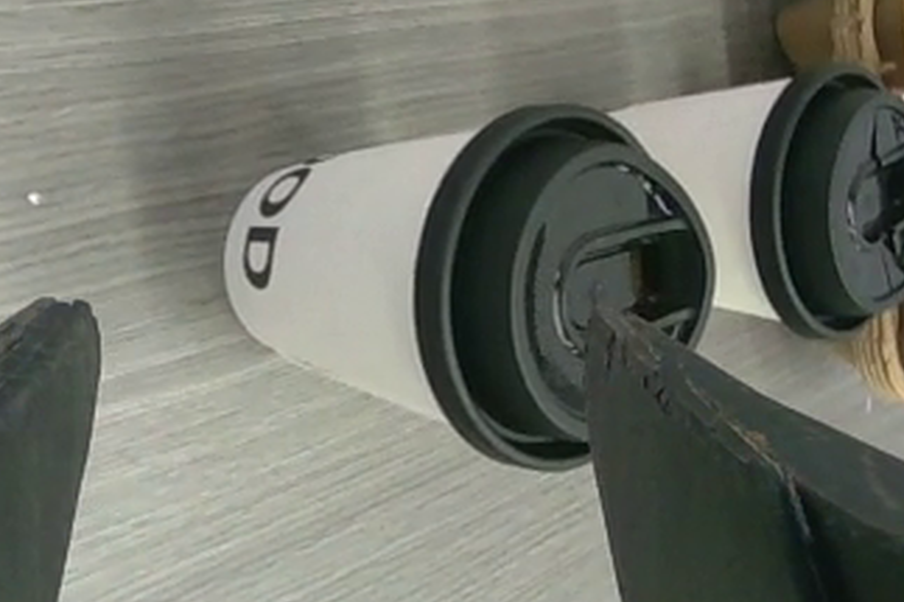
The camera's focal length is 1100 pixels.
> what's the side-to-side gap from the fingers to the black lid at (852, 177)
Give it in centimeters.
15.6 cm right
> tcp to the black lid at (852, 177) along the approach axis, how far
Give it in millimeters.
Approx. 136 mm
